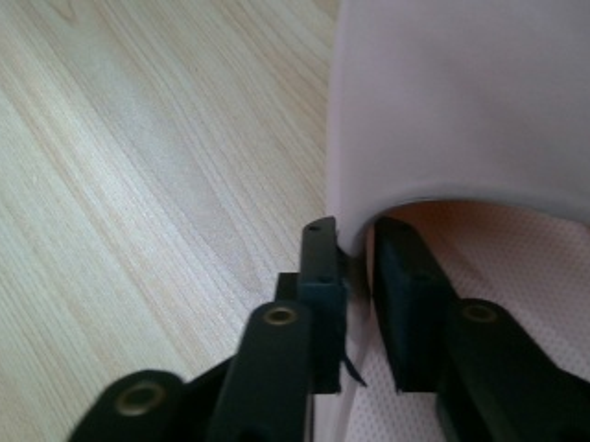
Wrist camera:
depth reading for the spot at (x=109, y=199)	16.7 cm.
estimated depth of the finely dotted footbed at (x=522, y=267)	12.6 cm.
